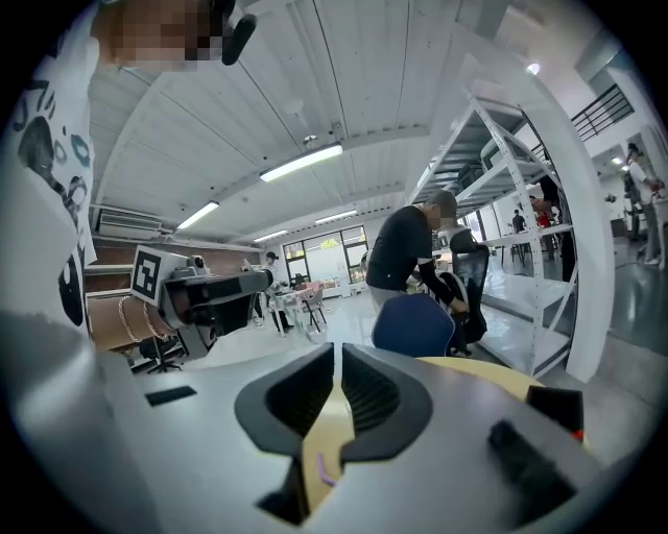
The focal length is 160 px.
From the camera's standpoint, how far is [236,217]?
3618 mm

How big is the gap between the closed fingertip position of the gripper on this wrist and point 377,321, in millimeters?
813

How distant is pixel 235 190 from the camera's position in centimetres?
238.7

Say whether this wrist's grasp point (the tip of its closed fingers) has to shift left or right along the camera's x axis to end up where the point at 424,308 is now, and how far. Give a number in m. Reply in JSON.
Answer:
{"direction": "right", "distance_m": 0.508}

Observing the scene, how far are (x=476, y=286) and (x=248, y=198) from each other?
3901 millimetres

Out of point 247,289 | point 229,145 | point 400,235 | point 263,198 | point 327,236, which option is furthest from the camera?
point 327,236

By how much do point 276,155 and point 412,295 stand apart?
103.72 inches

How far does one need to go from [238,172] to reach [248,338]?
3.329 m

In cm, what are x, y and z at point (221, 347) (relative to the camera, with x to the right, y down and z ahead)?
(-246.7, 173.6, 274.1)

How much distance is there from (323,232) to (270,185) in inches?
84.93

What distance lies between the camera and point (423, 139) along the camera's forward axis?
1900 millimetres

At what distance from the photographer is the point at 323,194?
3.643 meters

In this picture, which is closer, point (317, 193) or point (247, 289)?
point (247, 289)

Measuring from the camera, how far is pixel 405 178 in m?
3.502

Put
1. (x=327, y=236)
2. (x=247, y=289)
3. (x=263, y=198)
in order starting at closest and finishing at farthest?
(x=247, y=289)
(x=263, y=198)
(x=327, y=236)

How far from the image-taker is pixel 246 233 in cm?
445.6

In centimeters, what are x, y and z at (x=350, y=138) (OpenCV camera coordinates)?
(20.8, -195.5, 198.7)

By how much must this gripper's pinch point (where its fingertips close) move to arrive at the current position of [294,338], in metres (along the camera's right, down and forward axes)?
(-0.780, 1.297, 2.685)

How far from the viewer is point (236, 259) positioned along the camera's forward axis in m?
5.117

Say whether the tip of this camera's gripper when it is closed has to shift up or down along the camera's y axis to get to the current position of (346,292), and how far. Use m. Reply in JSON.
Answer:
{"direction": "down", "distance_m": 0.704}

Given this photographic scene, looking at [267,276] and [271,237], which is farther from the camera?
[271,237]

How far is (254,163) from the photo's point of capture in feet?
6.803

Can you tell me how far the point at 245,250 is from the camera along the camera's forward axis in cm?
498.1

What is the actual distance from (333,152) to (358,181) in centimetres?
176.0

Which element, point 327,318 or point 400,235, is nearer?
point 400,235

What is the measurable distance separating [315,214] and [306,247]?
1039 mm

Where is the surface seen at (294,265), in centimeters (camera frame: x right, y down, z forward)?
(-128.1, -5.9, 477.2)
